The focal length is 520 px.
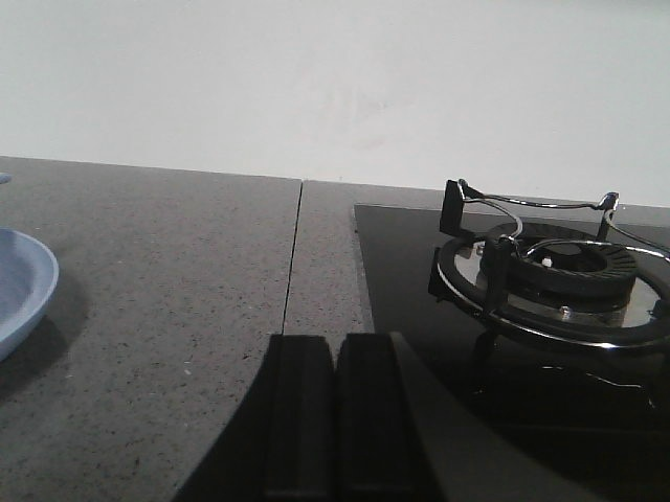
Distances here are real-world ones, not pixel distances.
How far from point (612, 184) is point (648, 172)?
48mm

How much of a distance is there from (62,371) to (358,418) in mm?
249

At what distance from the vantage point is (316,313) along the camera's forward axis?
0.357 m

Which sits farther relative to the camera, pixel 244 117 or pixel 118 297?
pixel 244 117

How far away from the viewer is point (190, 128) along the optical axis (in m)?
0.643

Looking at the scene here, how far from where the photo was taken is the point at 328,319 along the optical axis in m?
0.349

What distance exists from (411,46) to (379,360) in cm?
58.7

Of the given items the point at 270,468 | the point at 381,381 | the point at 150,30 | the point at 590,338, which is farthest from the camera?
the point at 150,30

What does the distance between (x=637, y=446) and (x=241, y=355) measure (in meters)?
0.213

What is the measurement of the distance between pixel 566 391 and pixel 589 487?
6.6 cm

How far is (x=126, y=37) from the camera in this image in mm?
604

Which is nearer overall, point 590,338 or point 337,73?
point 590,338

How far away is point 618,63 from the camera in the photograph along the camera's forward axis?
0.637m

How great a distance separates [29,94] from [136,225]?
283 millimetres

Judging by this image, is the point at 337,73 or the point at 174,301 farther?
the point at 337,73

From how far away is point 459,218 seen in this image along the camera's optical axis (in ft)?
1.553

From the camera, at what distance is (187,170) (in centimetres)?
65.5

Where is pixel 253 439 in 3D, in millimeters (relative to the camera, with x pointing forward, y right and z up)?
(77, -12, -30)

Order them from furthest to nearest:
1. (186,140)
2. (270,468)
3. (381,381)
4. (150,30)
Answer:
1. (186,140)
2. (150,30)
3. (381,381)
4. (270,468)

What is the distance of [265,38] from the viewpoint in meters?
0.612

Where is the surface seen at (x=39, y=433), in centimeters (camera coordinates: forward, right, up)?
(23.7, -13.3, -9.1)

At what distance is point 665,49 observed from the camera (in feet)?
2.076

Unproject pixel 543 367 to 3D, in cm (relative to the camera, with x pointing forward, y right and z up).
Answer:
(31.4, 12.7, -8.1)
